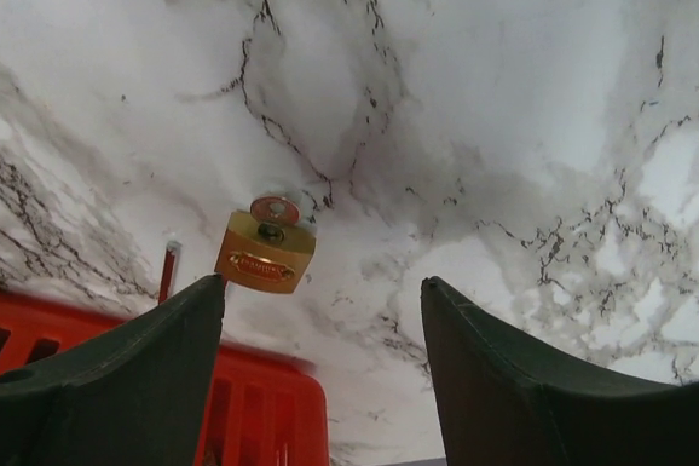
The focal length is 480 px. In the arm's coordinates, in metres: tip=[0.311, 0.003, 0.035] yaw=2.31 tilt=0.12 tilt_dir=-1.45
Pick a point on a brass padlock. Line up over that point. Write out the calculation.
Brass padlock: pixel (265, 255)
Going straight down, the gripper lands at: (331, 234)
Gap right in the image ≈ -0.020 m
Gap up in the image ≈ 0.003 m
Image right, in the arm's axes = (cos(yaw), sin(yaw)) = (cos(2.31), sin(2.31)) = (-0.674, 0.739)
Image up, in the arm's axes = (-sin(yaw), cos(yaw)) = (-0.739, -0.674)
Move = gap right × image right + gap up × image up = -0.020 × (-0.674, 0.739) + 0.003 × (-0.739, -0.674) = (0.011, -0.017) m
Goal = tip + move = (0.311, 0.003) + (0.011, -0.017) = (0.322, -0.014) m
Length of the move = √(0.011² + (-0.017)²) = 0.02025 m
Lined up before the move (within 0.02 m)? 0.02025 ≥ 0.02, so no
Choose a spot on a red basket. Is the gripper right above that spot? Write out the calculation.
Red basket: pixel (263, 447)
Going straight down, the gripper lands at: (331, 234)
Gap right in the image ≈ -0.025 m
Gap up in the image ≈ -0.083 m
Image right, in the arm's axes = (cos(yaw), sin(yaw)) = (cos(2.31), sin(2.31)) = (-0.674, 0.739)
Image up, in the arm's axes = (-sin(yaw), cos(yaw)) = (-0.739, -0.674)
Move = gap right × image right + gap up × image up = -0.025 × (-0.674, 0.739) + (-0.083) × (-0.739, -0.674) = (0.078, 0.037) m
Goal = tip + move = (0.311, 0.003) + (0.078, 0.037) = (0.389, 0.040) m
Length of the move = √(0.078² + 0.037²) = 0.086 m
Lined up (within 0.02 m)? 0.086 ≥ 0.02, so no
